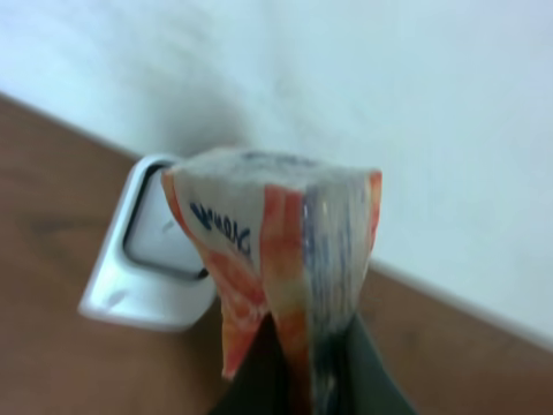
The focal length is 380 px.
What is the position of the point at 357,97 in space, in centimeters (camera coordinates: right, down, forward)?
(6.4, -8.6, 28.6)

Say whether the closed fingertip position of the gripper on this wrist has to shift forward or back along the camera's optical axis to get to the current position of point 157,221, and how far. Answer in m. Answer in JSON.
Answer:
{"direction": "forward", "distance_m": 0.200}

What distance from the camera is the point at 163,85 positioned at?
0.31 metres

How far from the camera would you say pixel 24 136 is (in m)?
0.35

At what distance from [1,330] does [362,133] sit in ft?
1.02

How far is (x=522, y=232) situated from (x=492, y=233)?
3.0 centimetres

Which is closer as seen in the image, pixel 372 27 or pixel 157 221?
pixel 372 27

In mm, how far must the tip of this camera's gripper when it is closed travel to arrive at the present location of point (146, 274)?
215

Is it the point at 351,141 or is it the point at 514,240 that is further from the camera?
the point at 514,240

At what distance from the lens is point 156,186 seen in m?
0.30

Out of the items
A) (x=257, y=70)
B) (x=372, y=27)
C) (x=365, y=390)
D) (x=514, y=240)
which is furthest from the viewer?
(x=514, y=240)

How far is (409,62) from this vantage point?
10.04 inches

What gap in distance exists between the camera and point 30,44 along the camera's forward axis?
29.9 centimetres

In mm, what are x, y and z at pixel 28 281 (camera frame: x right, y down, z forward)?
(-191, 57, 302)

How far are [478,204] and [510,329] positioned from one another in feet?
1.18

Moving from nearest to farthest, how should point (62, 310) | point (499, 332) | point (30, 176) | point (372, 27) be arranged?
point (372, 27) → point (62, 310) → point (30, 176) → point (499, 332)

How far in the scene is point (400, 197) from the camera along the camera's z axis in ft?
1.22

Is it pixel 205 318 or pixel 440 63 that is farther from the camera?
pixel 205 318

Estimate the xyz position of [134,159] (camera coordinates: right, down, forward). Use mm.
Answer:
(-143, -49, 391)

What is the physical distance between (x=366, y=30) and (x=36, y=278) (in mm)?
308

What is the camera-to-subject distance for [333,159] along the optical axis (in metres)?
0.34

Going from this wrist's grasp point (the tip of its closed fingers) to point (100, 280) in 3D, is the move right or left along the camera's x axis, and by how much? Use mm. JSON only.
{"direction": "left", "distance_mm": 130}

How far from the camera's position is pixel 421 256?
0.46m

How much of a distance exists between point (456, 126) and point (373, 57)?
94 mm

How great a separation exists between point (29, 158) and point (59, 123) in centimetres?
4.6

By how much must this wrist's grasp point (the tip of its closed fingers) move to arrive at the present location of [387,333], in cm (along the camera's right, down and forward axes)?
(13.2, 12.3, 36.2)

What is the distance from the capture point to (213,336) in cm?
35.3
